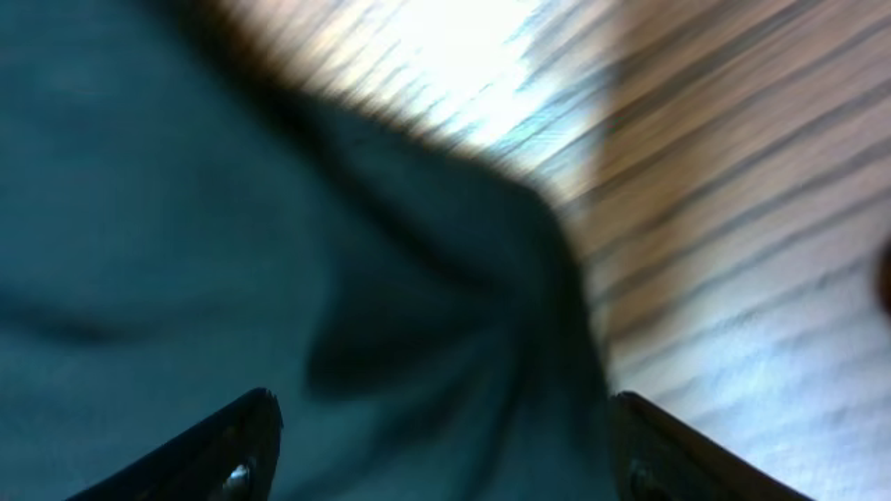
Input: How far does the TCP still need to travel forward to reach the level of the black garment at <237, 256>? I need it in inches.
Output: 1.5
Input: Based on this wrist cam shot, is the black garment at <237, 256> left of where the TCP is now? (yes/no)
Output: yes
